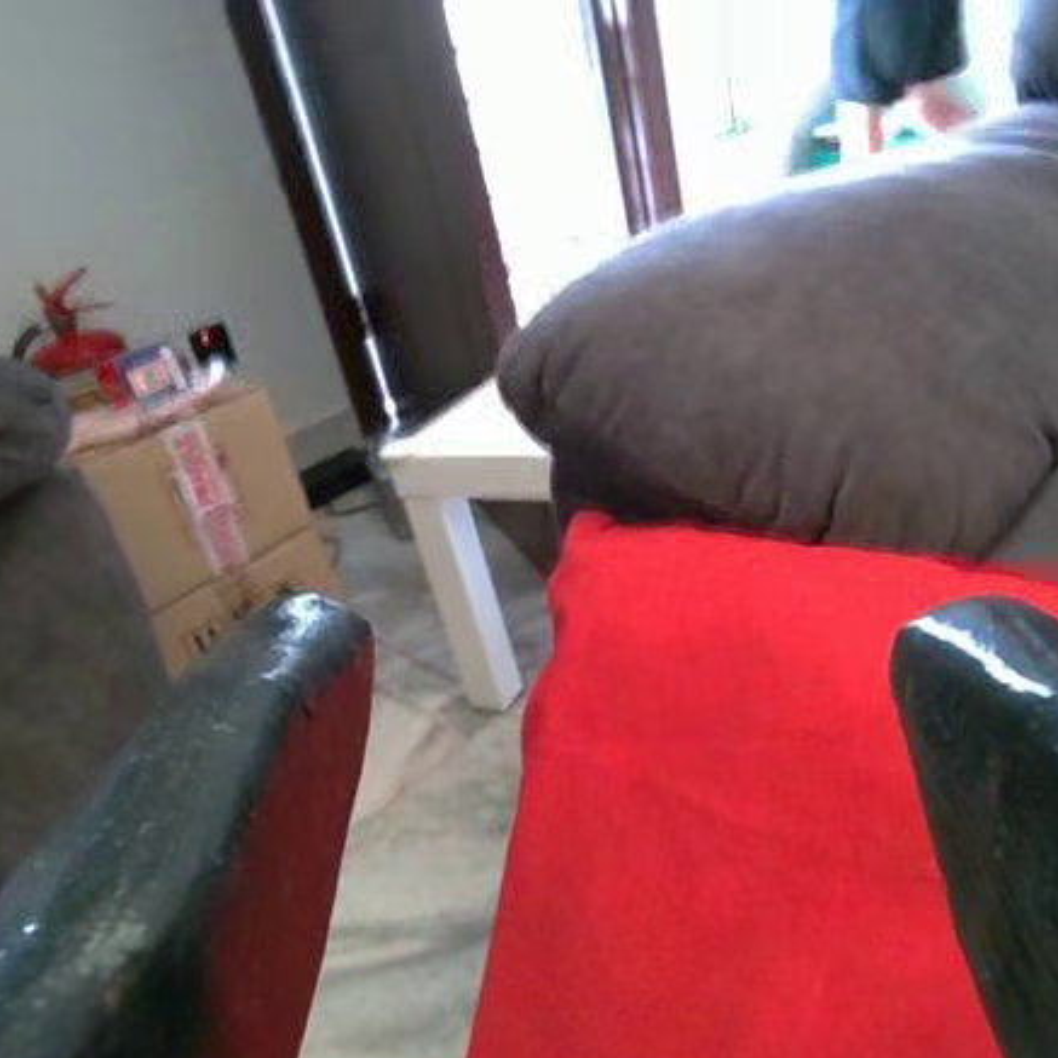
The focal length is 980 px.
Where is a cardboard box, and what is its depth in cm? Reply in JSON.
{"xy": [202, 495], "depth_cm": 104.9}
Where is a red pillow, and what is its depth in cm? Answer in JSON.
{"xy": [729, 979], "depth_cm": 37.0}
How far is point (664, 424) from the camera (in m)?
0.47
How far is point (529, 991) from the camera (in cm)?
44.3
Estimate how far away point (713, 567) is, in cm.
44.1
